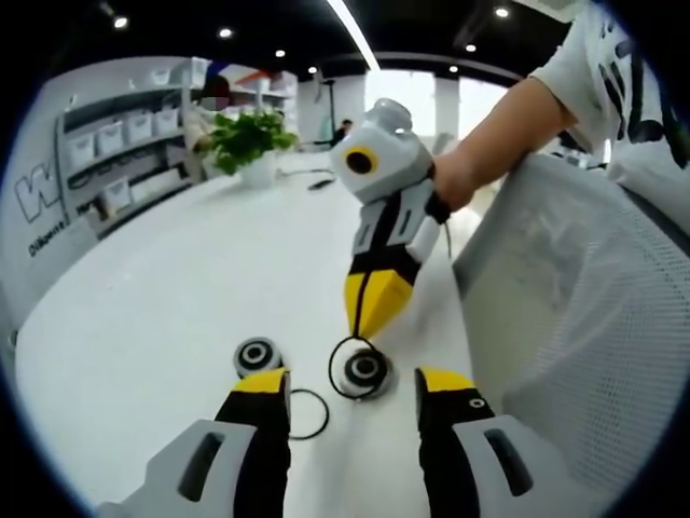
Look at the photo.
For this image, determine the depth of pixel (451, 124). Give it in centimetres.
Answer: About 400.6 cm.
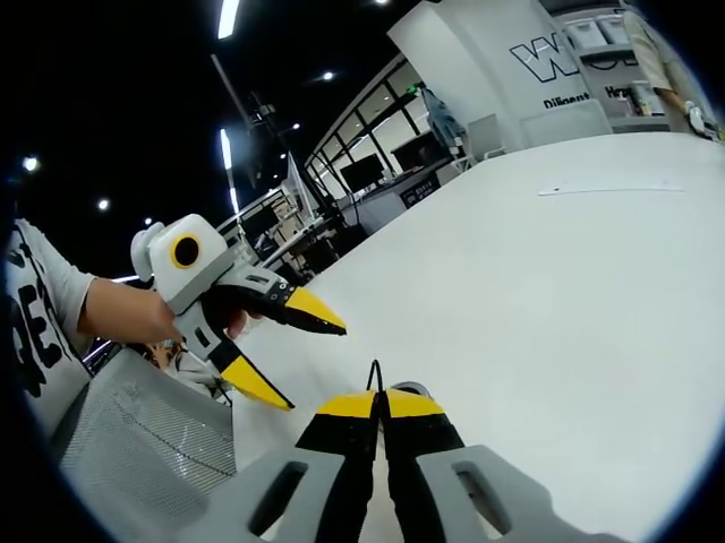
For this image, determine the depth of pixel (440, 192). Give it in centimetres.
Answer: About 72.7 cm.
